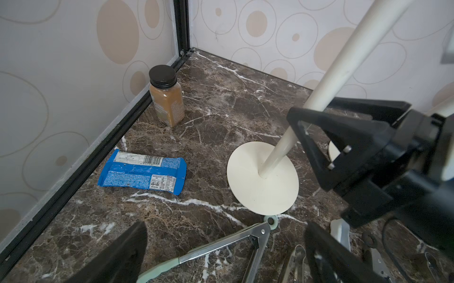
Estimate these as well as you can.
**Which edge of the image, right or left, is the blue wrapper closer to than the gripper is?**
left

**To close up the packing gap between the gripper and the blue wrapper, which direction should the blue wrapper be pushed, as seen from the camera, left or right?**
right

